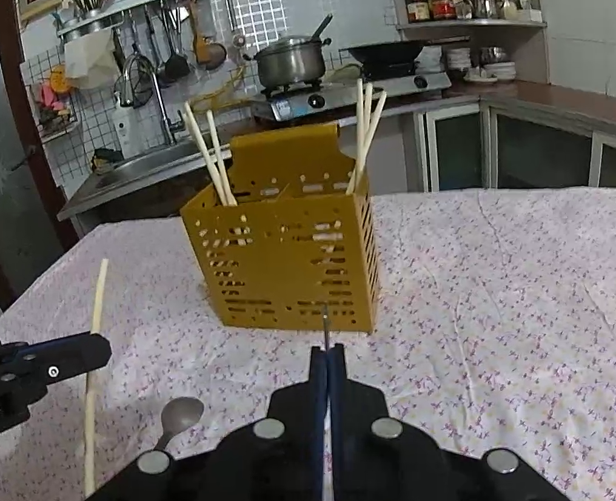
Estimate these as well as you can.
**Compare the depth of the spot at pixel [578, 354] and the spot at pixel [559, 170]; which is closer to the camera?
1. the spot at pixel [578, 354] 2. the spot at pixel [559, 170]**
1. the spot at pixel [578, 354]

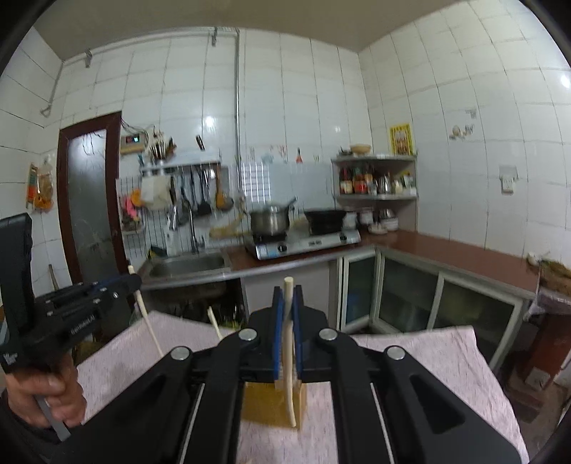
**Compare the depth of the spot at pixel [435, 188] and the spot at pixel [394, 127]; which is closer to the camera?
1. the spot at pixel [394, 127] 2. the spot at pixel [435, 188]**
2. the spot at pixel [435, 188]

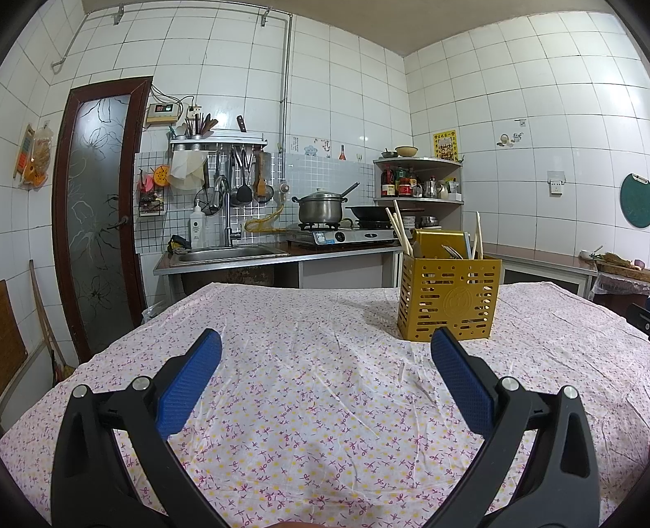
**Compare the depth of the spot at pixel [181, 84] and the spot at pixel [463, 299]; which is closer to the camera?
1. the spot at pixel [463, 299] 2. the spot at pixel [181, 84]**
1. the spot at pixel [463, 299]

